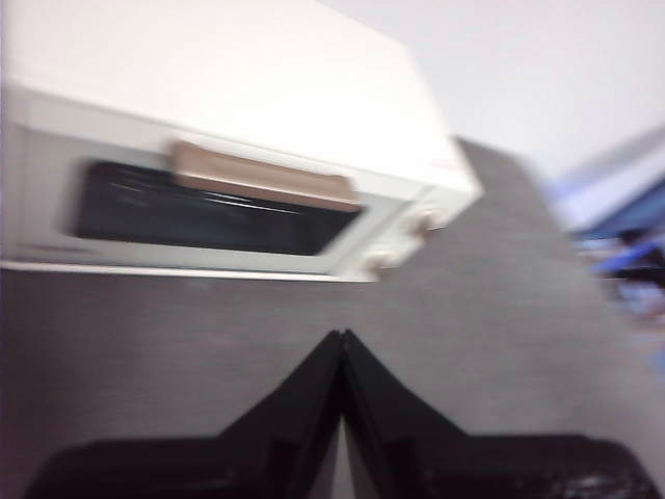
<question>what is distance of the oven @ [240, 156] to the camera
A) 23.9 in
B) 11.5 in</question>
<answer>B</answer>
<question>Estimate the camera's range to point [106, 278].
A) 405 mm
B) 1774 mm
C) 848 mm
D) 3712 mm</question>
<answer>A</answer>
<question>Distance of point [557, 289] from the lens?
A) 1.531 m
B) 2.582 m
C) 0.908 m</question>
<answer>C</answer>
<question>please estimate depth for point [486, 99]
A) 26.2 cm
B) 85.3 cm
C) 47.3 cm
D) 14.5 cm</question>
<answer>B</answer>
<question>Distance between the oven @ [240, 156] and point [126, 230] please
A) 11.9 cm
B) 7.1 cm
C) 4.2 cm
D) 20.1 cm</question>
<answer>A</answer>
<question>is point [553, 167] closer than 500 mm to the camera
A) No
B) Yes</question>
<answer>A</answer>
